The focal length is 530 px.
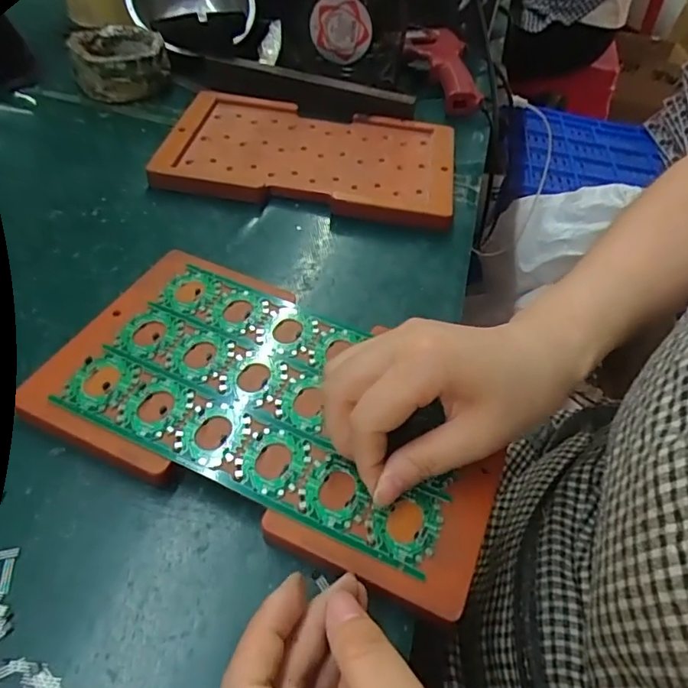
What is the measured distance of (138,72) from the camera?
48.0cm

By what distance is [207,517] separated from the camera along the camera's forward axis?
0.827 feet

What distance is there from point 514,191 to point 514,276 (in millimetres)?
250

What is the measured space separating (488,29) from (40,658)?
0.72 meters

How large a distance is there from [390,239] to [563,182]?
0.85 meters

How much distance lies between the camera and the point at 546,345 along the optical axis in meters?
0.25

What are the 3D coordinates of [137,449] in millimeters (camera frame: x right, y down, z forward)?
(-100, 51, 256)

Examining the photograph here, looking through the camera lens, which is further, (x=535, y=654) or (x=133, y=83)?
(x=133, y=83)

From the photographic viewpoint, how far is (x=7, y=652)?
21.0cm

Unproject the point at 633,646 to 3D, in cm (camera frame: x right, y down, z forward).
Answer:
(8.7, 9.1, 15.9)

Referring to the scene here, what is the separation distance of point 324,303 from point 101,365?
0.14 m

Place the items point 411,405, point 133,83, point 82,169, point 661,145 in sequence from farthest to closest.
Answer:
point 661,145
point 133,83
point 82,169
point 411,405

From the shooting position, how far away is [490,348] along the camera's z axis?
23.9 centimetres

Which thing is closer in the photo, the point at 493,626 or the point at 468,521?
the point at 468,521

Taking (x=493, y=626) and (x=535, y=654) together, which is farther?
(x=493, y=626)

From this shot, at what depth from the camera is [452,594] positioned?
0.734 ft

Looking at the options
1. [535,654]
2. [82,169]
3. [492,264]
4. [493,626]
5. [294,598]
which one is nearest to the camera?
[294,598]

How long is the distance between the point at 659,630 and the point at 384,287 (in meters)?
0.25

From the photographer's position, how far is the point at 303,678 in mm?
181

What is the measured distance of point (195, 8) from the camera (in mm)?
564

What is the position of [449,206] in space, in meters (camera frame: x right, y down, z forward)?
(0.081, -0.106, 0.408)

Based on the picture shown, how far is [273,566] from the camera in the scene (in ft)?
0.79

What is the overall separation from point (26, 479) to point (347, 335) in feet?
0.59
